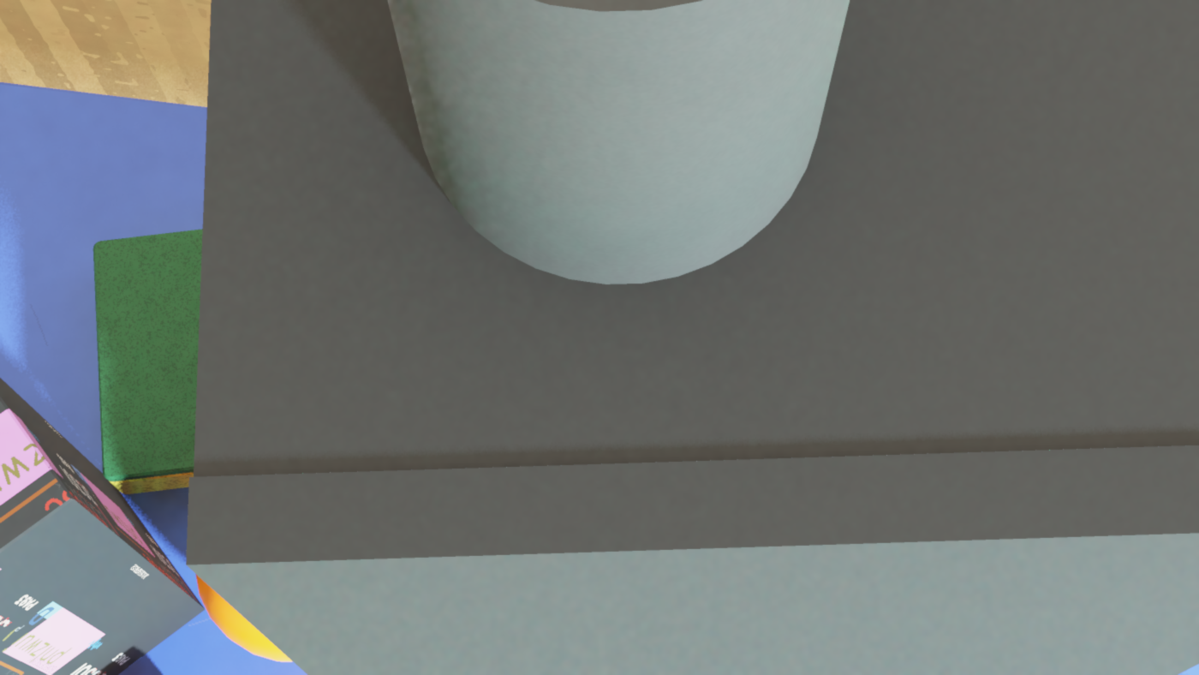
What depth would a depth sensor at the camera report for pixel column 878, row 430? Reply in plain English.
10.9 in.
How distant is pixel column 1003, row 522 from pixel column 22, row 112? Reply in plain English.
Roughly 26.7 in.
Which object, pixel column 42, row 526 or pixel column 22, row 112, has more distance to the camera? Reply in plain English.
It would be pixel column 22, row 112.
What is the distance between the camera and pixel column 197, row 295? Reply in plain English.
31.4 in or so.
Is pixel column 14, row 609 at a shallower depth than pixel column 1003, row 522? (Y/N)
N.
